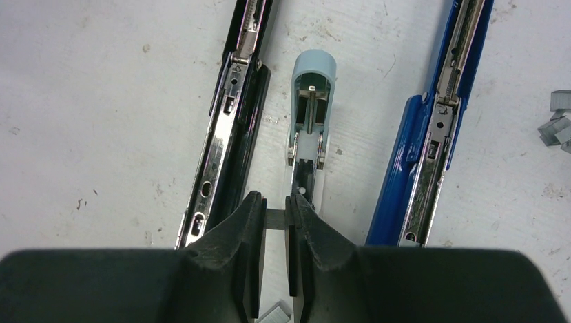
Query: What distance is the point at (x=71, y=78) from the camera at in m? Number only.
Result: 0.233
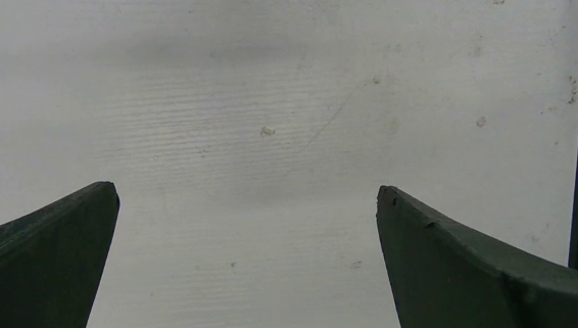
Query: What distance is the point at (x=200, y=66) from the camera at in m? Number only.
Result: 0.246
